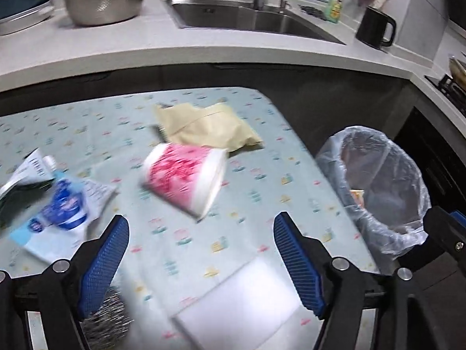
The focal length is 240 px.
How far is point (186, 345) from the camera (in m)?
0.169
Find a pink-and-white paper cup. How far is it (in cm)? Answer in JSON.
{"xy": [185, 176], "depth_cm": 25.7}
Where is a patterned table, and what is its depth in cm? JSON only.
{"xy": [238, 242], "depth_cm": 25.0}
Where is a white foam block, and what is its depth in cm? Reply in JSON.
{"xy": [238, 313], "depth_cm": 17.0}
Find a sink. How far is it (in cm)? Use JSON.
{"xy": [250, 17], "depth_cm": 87.8}
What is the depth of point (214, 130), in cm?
30.7
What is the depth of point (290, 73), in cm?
57.6
